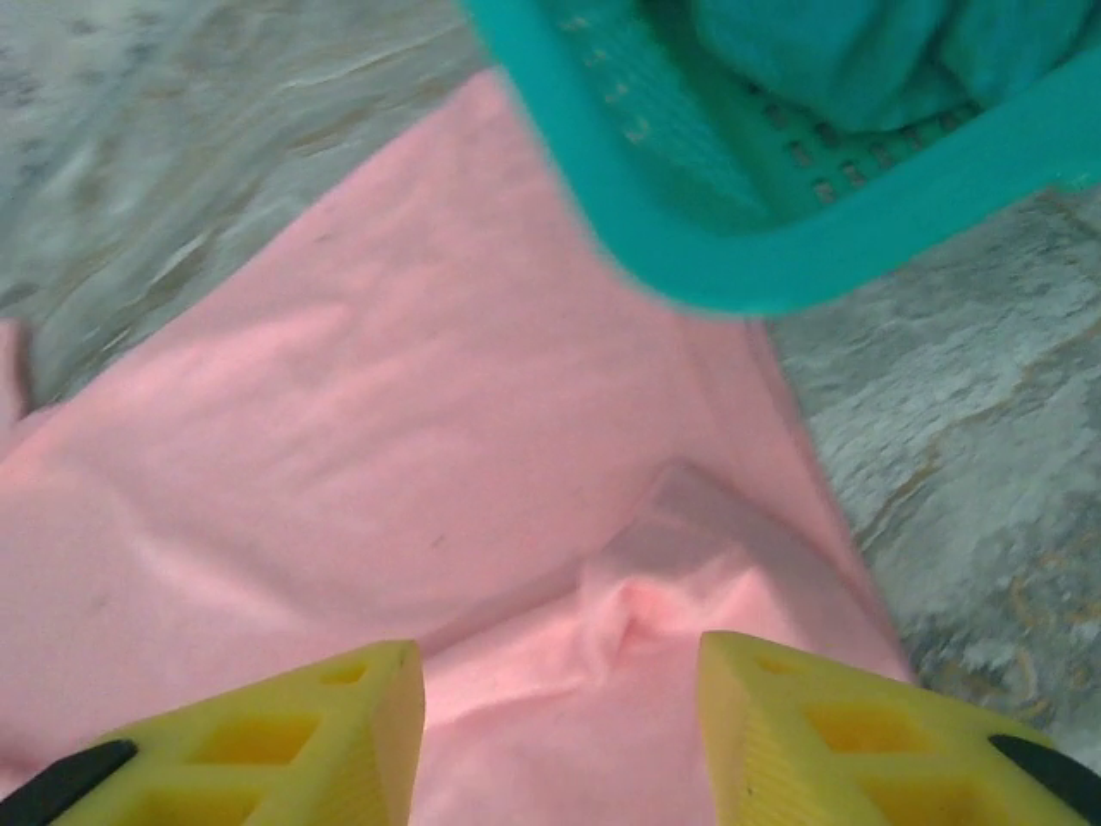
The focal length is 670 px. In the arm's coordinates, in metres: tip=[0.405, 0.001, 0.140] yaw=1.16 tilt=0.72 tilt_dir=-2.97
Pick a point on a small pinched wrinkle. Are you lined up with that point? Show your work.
Small pinched wrinkle: pixel (637, 601)
Going straight down, the gripper lands at: (720, 587)
Gap right in the picture ≈ -0.024 m
Gap up in the picture ≈ -0.004 m
Picture right, in the arm's axes = (cos(yaw), sin(yaw)) = (cos(1.16), sin(1.16)) = (0.399, 0.917)
Picture up, in the arm's axes = (-sin(yaw), cos(yaw)) = (-0.917, 0.399)
Move = gap right * picture right + gap up * picture up = -0.024 * (0.399, 0.917) + (-0.004) * (-0.917, 0.399) = (-0.006, -0.024) m
Goal = tip + move = (0.405, 0.001) + (-0.006, -0.024) = (0.399, -0.023) m
Length of the move = sqrt((-0.006)^2 + (-0.024)^2) = 0.025 m
Lined up (within 0.02 m)? 0.025 >= 0.02, so no
